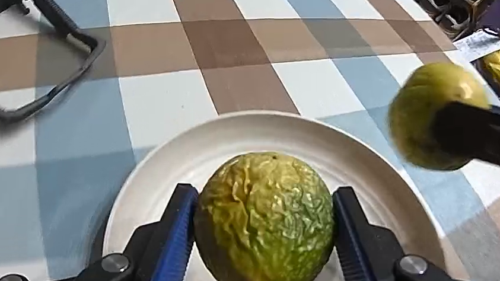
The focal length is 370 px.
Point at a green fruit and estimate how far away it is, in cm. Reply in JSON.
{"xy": [266, 208], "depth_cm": 10.0}
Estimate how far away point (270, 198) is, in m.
0.10
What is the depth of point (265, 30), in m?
0.41
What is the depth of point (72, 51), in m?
0.30
